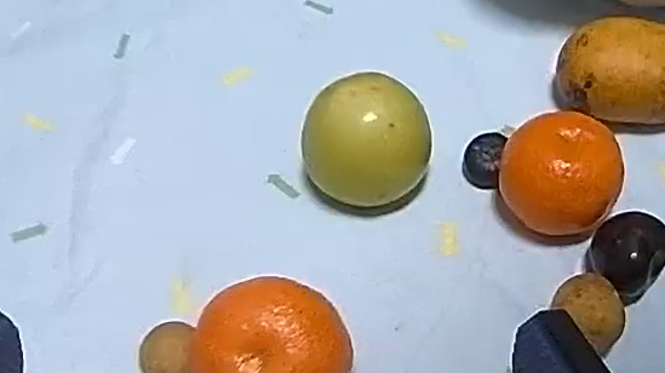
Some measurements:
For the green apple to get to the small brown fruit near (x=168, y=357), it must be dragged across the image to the left.
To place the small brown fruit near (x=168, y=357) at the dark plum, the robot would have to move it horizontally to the right in the image.
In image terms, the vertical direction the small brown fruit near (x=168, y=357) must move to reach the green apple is up.
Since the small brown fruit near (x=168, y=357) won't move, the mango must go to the left in the image to meet it.
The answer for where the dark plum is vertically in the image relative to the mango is down.
